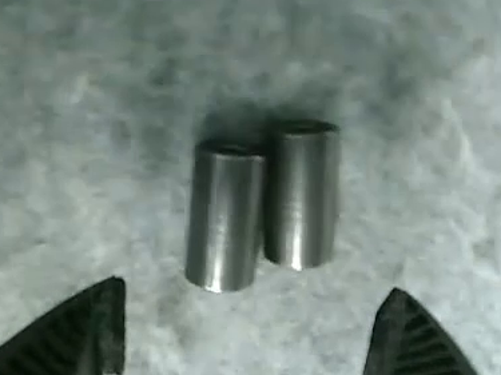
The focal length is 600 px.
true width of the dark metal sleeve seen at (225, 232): 1.7 cm.
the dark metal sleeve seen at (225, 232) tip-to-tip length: 3.6 cm.
